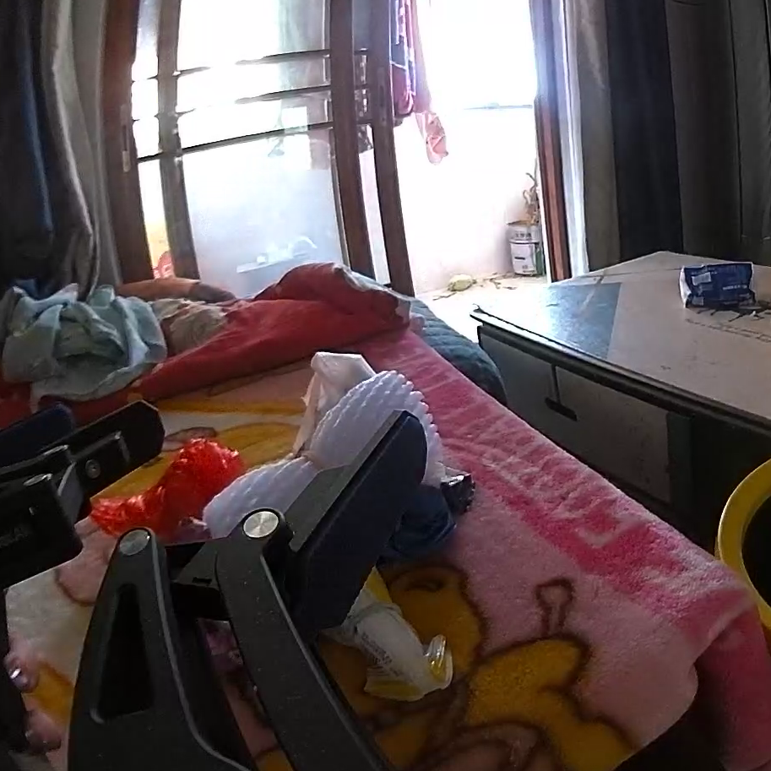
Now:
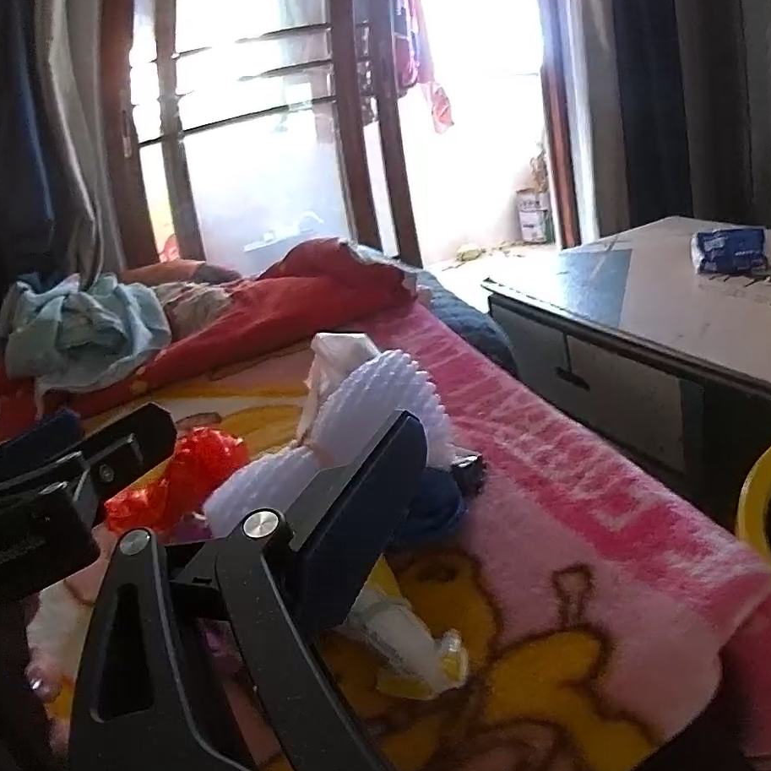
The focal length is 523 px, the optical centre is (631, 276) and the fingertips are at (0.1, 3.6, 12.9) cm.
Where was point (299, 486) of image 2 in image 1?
[298, 488]
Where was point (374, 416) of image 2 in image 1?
[371, 432]
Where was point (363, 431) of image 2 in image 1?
[360, 445]
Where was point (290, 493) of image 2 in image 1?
[289, 496]
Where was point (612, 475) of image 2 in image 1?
[594, 496]
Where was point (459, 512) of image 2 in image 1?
[448, 527]
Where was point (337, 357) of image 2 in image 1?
[335, 375]
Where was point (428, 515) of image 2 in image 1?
[418, 529]
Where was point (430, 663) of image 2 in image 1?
[417, 665]
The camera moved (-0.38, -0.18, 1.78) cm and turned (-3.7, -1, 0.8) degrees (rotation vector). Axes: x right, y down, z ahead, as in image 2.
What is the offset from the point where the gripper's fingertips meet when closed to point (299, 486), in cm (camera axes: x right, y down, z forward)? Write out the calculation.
Same point in image 1: (298, 488)
Lens distortion: too large to triangulate
Estimated depth ≈ 18.5 cm
Right of the camera ≈ -14.8 cm
Down from the camera ≈ 9.4 cm
From the fingertips = (right, down, depth) - fingertips = (-14.8, 9.4, 18.5) - (0.1, 3.6, 12.9) = (-14.9, 5.8, 5.6) cm
Is that point where the fingertips would close? no
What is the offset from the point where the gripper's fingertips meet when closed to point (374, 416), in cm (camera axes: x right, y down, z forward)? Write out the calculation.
Same point in image 1: (371, 432)
Lens distortion: too large to triangulate
Estimated depth ≈ 22.7 cm
Right of the camera ≈ -12.6 cm
Down from the camera ≈ 6.9 cm
From the fingertips = (right, down, depth) - fingertips = (-12.6, 6.9, 22.7) - (0.1, 3.6, 12.9) = (-12.7, 3.3, 9.8) cm
Is that point where the fingertips would close? no
